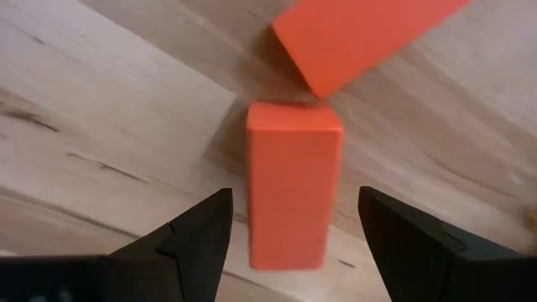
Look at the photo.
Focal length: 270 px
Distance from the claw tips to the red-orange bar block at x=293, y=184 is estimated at 2 cm.
